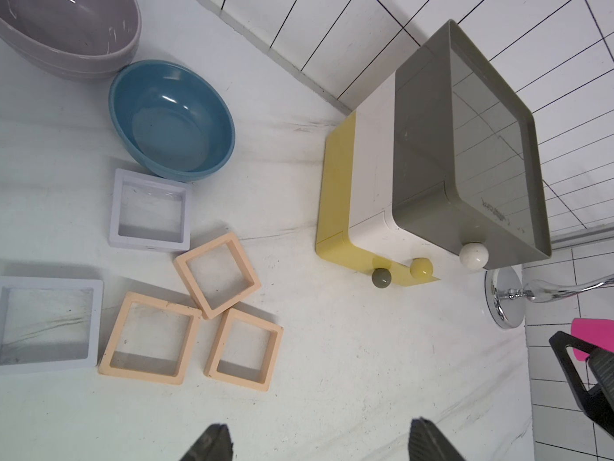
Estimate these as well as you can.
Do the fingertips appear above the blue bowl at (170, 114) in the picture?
No.

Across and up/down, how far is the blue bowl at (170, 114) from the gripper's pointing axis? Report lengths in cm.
15.7 cm to the left, 7.9 cm up.

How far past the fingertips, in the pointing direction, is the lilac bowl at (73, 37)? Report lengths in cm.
~29.2 cm.

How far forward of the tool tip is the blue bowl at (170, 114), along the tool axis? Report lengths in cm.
~30.5 cm.

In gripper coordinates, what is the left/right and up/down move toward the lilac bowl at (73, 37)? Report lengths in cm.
23.3 cm to the left, 14.4 cm up.

